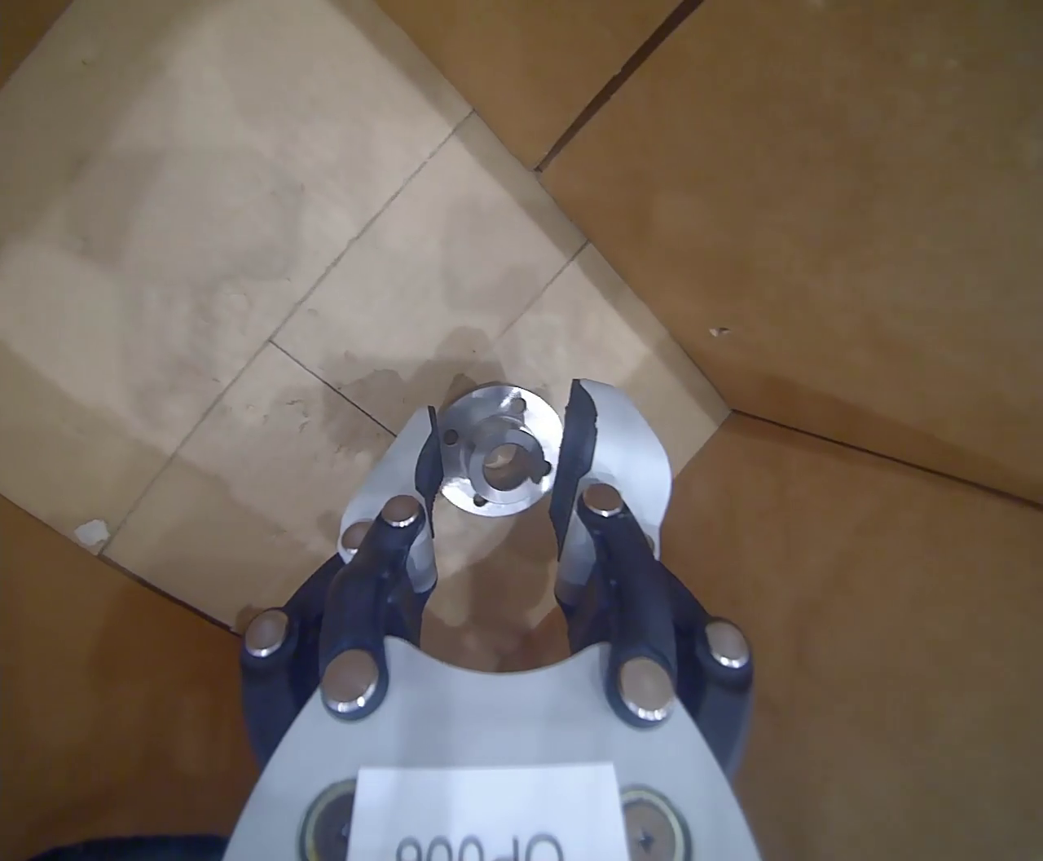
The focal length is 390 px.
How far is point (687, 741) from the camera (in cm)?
5.2
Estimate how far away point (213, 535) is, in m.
0.15
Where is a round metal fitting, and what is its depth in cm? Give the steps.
Position in the image: (501, 434)
Endpoints: (500, 384), (500, 515)
Apparent size = 515 - 384 = 131 px
Actual size ≈ 5.6 cm
Depth = focal length · actual size / apparent size = 390 · 5.6 / 131 = 16.7 cm
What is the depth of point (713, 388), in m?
0.18
